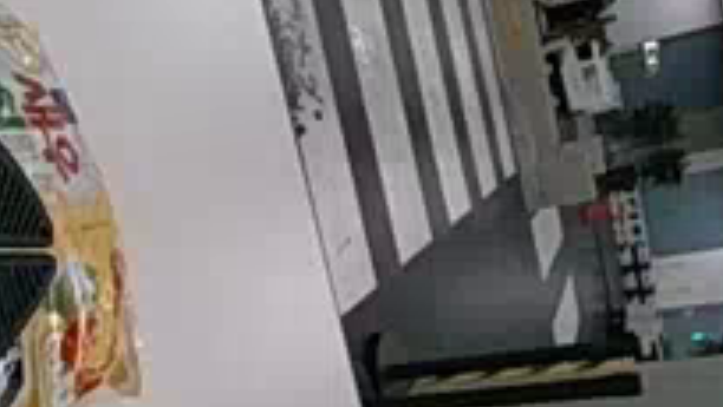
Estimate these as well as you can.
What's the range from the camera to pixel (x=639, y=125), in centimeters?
approximately 1392.3 centimeters
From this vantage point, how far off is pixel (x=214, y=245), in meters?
approximately 0.510 meters
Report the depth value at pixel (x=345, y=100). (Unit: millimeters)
approximately 2997 millimeters
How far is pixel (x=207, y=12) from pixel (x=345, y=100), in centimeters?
approximately 244.9 centimeters
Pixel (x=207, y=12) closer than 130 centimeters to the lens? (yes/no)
yes
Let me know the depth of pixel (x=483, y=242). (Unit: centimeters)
approximately 478.8 centimeters
